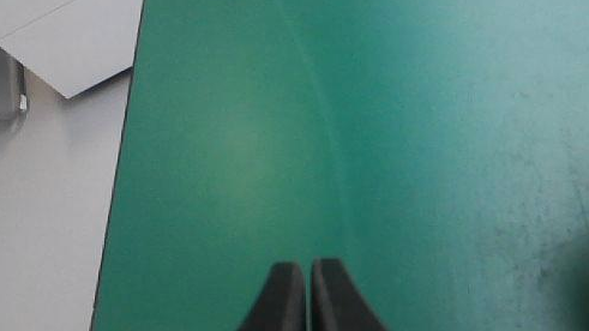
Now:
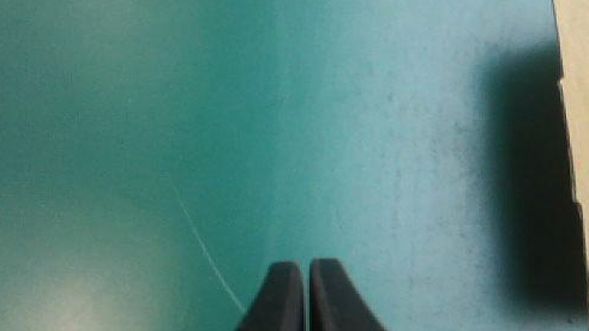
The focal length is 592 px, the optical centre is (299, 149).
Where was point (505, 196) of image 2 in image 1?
[552, 284]
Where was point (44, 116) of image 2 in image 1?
[171, 266]
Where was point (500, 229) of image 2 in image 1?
[553, 316]
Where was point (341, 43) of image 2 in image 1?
[388, 175]
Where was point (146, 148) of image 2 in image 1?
[245, 280]
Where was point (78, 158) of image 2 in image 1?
[196, 296]
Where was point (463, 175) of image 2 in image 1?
[510, 271]
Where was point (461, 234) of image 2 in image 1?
[516, 324]
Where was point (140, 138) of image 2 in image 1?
[240, 273]
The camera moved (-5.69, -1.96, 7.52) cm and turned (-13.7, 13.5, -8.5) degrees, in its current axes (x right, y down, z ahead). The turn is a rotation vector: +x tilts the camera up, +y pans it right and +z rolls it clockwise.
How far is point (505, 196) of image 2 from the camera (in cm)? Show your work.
Same point in image 1: (552, 284)
Lens distortion: small
With the camera's turn undone = (552, 284) rotated by (13.7, -13.5, 8.5) degrees = (384, 159)
Shift in x = 384 - 505 = -121 px
Pixels from centre = 384 - 299 = 85 px
Depth = (focal length × move right - pixels from centre × move ahead) / shift = (592 × (-5.69) - 85 × 7.52) / (-121) = (-3368.48 - 639.2) / (-121) = -4007.68 / (-121) = 33.1 cm
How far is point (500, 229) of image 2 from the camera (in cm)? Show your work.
Same point in image 1: (553, 316)
Lens distortion: small
With the camera's turn undone = (553, 316) rotated by (13.7, -13.5, 8.5) degrees = (379, 186)
Shift in x = 379 - 500 = -121 px
Pixels from centre = 379 - 299 = 80 px
Depth = (focal length × move right - pixels from centre × move ahead) / shift = (592 × (-5.69) - 80 × 7.52) / (-121) = (-3368.48 - 601.6) / (-121) = -3970.08 / (-121) = 32.8 cm
